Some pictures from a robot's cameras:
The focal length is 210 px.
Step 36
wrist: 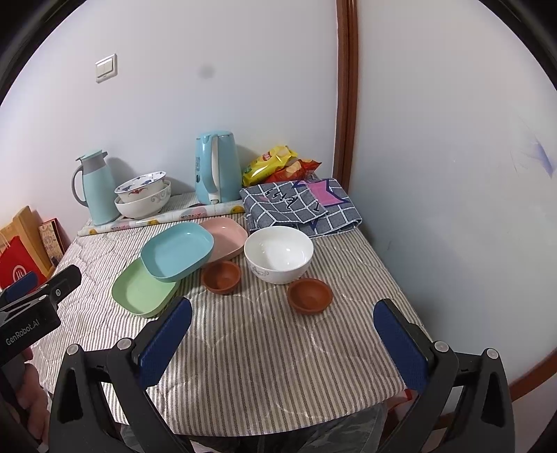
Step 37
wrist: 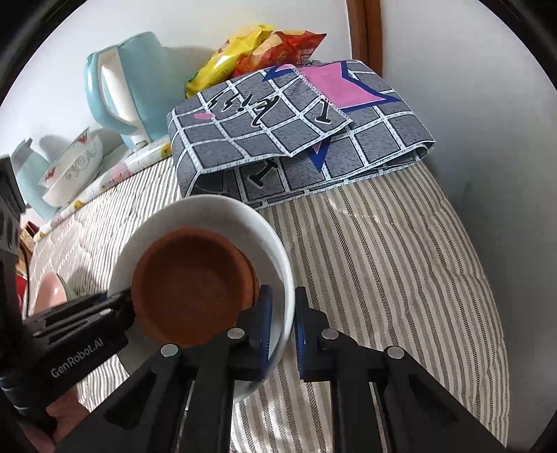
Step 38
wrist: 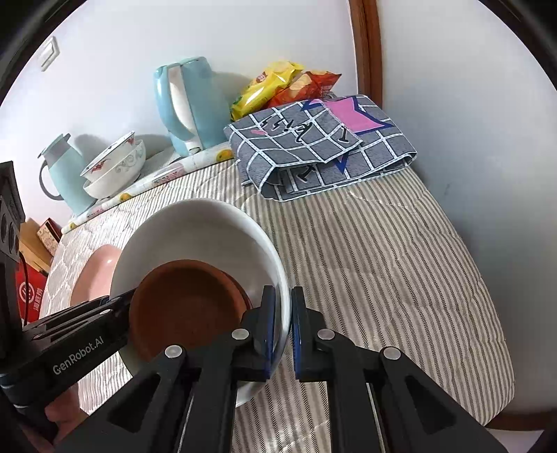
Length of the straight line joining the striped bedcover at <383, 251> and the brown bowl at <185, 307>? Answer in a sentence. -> It comes to 0.199 m.
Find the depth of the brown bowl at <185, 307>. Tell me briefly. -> Looks like 0.116 m.
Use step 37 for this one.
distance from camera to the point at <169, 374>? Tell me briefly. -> Estimated at 0.052 m.
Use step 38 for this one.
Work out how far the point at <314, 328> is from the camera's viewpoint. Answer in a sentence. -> I'd estimate 0.083 m.
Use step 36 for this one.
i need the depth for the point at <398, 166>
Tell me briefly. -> About 0.474 m.
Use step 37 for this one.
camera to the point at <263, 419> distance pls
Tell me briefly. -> Approximately 0.106 m.
